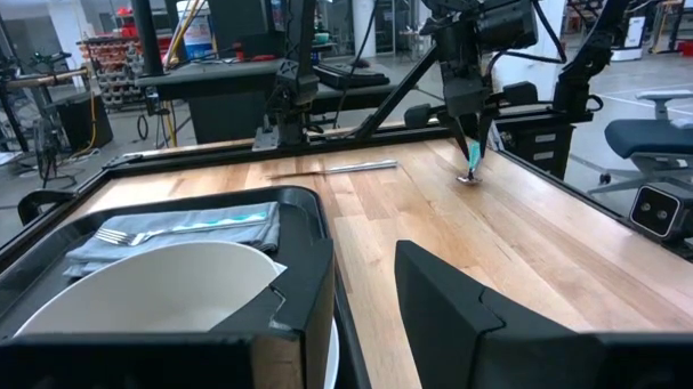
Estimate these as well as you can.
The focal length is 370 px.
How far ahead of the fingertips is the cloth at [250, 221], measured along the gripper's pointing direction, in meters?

Still 0.342 m.

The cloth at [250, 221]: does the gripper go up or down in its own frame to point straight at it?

Shift down.

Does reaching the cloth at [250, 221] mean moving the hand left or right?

The answer is left.

